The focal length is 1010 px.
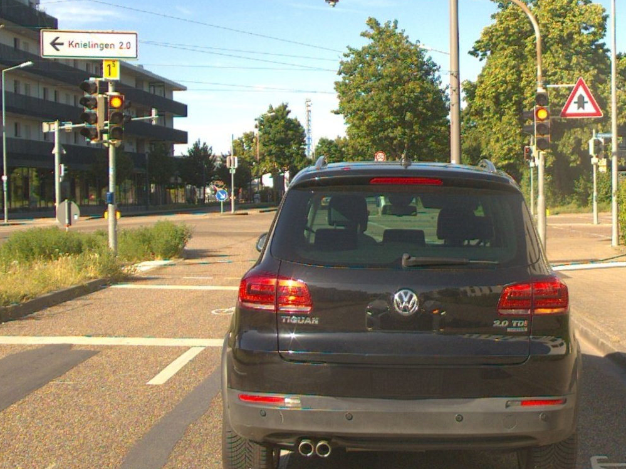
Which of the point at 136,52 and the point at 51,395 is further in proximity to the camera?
the point at 136,52

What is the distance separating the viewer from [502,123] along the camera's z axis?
49.1 meters

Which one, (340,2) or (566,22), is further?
(566,22)

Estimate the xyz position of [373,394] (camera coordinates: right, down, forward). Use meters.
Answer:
(0.28, 0.70, 4.67)

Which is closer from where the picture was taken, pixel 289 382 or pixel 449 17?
pixel 289 382

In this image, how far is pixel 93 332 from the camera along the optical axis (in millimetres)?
11052

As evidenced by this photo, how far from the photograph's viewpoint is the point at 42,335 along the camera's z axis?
10771mm

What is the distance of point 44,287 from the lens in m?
13.8

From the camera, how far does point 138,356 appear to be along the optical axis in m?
9.49

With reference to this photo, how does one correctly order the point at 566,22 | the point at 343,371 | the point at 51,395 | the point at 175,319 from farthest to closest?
the point at 566,22, the point at 175,319, the point at 51,395, the point at 343,371

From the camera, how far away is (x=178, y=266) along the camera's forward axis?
20.3 meters

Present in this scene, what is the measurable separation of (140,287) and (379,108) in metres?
51.9

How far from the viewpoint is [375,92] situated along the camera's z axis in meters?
65.7

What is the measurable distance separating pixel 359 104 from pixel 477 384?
6282 cm

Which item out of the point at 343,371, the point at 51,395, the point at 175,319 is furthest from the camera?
the point at 175,319

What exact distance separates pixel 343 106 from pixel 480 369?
2514 inches

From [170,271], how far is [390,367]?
1477 centimetres

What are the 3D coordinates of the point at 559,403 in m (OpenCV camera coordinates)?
(1.16, 0.76, 4.72)

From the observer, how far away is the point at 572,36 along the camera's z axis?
49.5 metres

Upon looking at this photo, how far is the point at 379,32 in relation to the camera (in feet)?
221

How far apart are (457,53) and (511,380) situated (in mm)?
47672

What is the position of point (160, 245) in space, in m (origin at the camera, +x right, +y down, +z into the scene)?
(-3.23, 0.20, 22.07)

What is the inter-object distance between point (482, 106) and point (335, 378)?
47.5 meters
